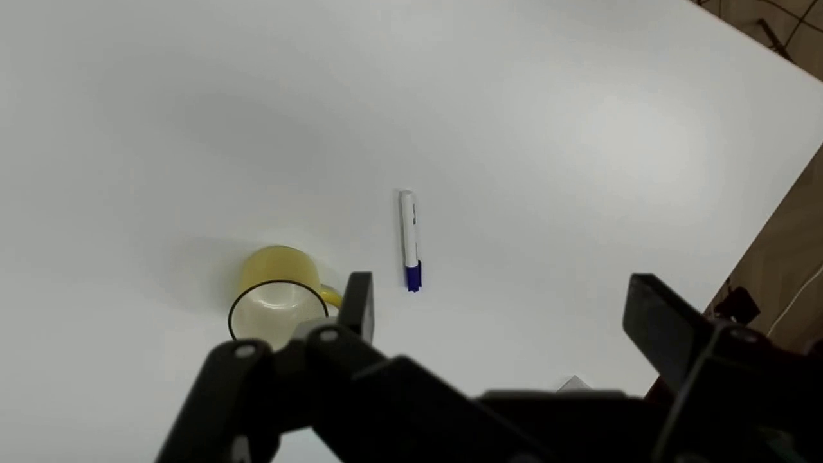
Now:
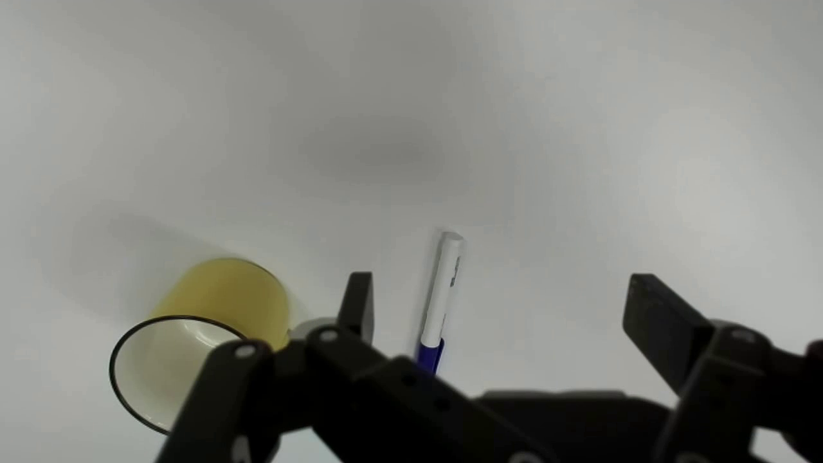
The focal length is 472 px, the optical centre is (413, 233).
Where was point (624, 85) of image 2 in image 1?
[481, 70]
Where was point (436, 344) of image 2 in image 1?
[415, 264]
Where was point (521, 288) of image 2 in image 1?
[459, 212]
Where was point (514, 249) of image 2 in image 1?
[447, 189]
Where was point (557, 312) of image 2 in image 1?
[487, 221]
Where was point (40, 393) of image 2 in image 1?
[165, 376]
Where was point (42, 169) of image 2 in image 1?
[137, 224]
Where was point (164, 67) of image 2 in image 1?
[200, 139]
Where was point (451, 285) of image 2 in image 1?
[414, 223]
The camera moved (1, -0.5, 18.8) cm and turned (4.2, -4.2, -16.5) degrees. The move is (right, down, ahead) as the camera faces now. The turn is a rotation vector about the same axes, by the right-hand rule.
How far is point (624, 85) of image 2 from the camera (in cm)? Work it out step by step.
In image 1: (481, 70)
Lens distortion: small
With the camera's turn undone = (481, 70) rotated by (-4.2, 4.2, 16.5) degrees = (553, 136)
Parallax in x = 553 - 624 = -71 px
Pixels from centre = 553 - 413 = 140 px
Depth = (focal length · move right - pixels from centre · move ahead) / parallax = (472 · 1 - 140 · 18.8) / (-71) = (472 - 2632) / (-71) = -2160 / (-71) = 30.4 cm
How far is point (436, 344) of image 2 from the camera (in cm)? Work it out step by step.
In image 1: (415, 264)
Lens distortion: small
With the camera's turn undone = (415, 264) rotated by (-4.2, 4.2, 16.5) degrees = (435, 303)
Parallax in y = 303 - 344 = -41 px
Pixels from centre = 303 - 233 = 70 px
Depth = (focal length · move down - pixels from centre · move ahead) / parallax = (472 · (-0.5) - 70 · 18.8) / (-41) = (-236 - 1316) / (-41) = -1552 / (-41) = 37.9 cm
